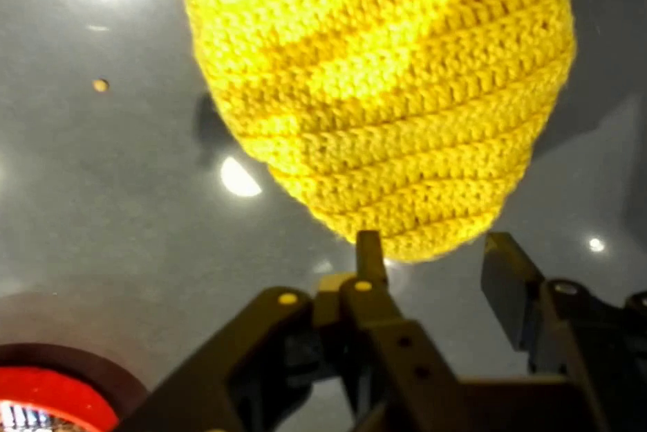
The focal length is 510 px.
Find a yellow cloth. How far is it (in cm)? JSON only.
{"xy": [387, 66], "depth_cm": 16.7}
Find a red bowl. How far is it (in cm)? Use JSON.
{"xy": [33, 387], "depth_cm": 28.6}
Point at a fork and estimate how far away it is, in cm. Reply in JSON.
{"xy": [24, 421], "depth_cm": 31.0}
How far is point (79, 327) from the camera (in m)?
0.301
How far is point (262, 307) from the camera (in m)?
0.116
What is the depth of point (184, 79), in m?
0.243
